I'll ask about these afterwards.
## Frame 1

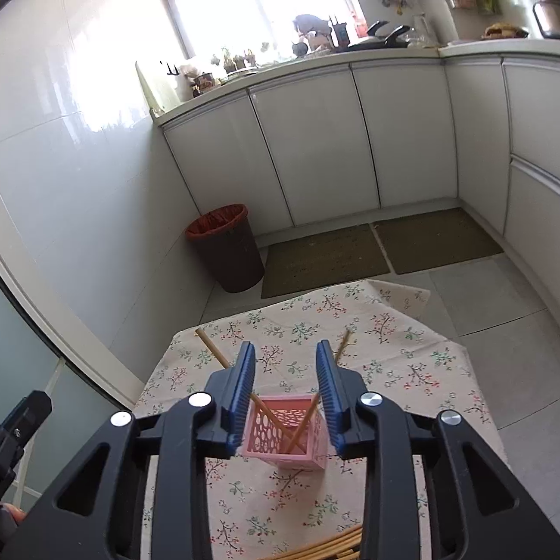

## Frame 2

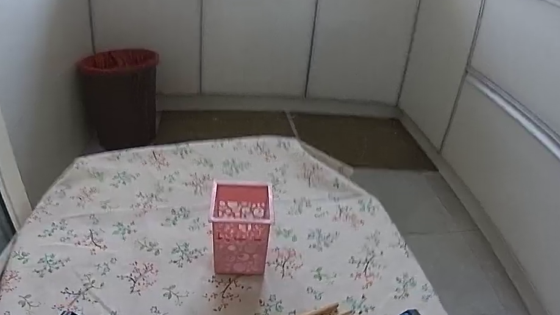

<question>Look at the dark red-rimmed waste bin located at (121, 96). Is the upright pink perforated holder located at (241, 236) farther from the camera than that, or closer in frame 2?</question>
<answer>closer</answer>
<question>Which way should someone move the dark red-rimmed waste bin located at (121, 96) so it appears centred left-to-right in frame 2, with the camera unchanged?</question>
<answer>right</answer>
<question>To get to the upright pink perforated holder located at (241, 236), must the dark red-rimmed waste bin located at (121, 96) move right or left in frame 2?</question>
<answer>right</answer>
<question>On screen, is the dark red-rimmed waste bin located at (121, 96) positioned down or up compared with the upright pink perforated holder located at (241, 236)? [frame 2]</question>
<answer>up</answer>
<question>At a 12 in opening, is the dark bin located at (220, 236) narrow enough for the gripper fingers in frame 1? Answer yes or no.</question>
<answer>yes</answer>
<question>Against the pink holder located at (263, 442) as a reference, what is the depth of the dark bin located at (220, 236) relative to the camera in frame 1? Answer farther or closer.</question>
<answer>farther</answer>
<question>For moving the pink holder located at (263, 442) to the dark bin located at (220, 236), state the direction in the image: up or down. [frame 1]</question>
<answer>up</answer>
